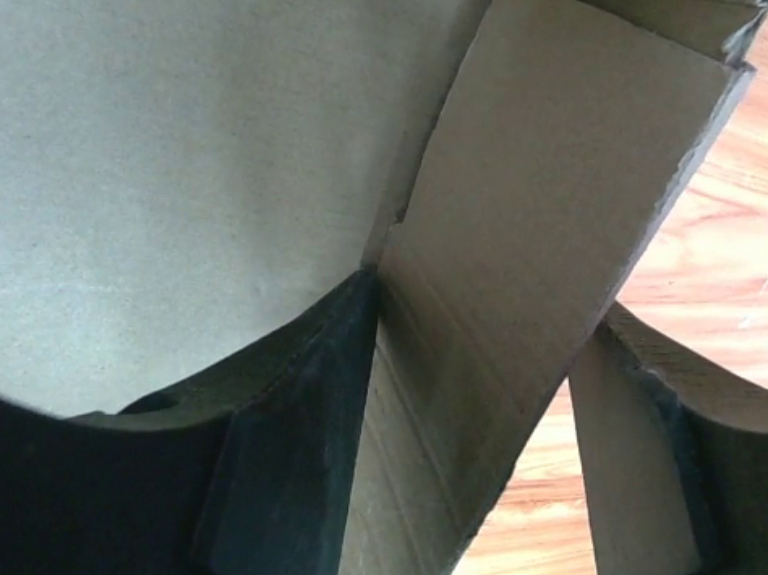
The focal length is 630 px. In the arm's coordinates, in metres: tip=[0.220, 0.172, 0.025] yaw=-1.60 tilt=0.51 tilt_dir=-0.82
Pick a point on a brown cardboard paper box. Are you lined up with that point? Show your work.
Brown cardboard paper box: at (227, 17)
Spot straight below the gripper: (433, 265)
Error right in the picture ≈ -0.038 m
Error up in the picture ≈ 0.064 m
Picture right, in the arm's axes = (cos(yaw), sin(yaw)) = (cos(-1.60), sin(-1.60)) = (-0.029, -1.000)
Picture up, in the arm's axes = (-sin(yaw), cos(yaw)) = (1.000, -0.029)
Move = error right × picture right + error up × picture up = -0.038 × (-0.029, -1.000) + 0.064 × (1.000, -0.029) = (0.065, 0.036) m
Goal = tip + move = (0.220, 0.172) + (0.065, 0.036) = (0.285, 0.208) m
Distance to move = √(0.065² + 0.036²) = 0.074 m
Lined up (within 0.02 m)? 0.074 ≥ 0.02, so no
